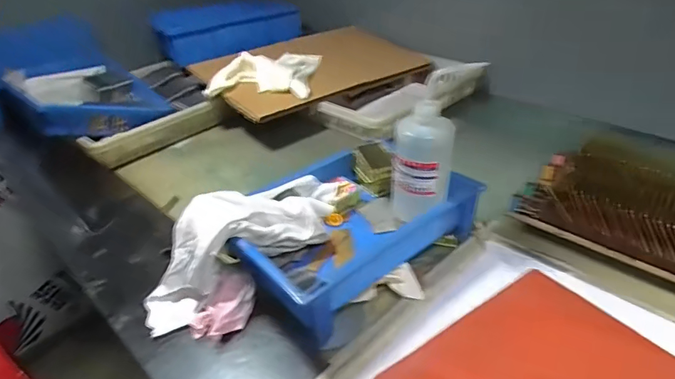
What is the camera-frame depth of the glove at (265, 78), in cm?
96.3
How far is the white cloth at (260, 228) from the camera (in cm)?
55.3
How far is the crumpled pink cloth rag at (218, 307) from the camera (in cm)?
52.9
